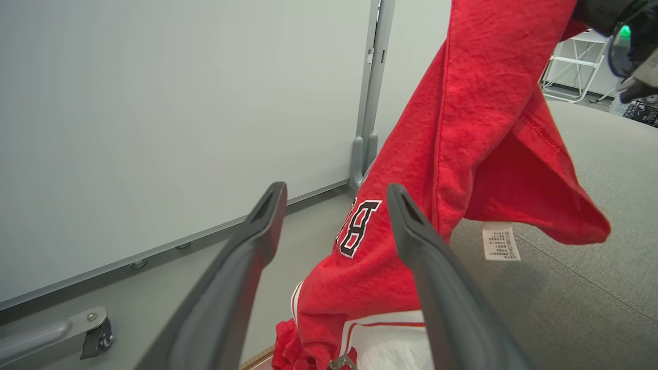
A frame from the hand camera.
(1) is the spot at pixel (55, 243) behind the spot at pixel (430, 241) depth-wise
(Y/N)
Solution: Y.
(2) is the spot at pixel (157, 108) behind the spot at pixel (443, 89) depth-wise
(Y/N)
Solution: Y.
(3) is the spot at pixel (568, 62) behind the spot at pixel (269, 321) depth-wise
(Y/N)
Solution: Y.
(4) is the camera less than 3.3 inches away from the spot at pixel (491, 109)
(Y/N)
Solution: N.
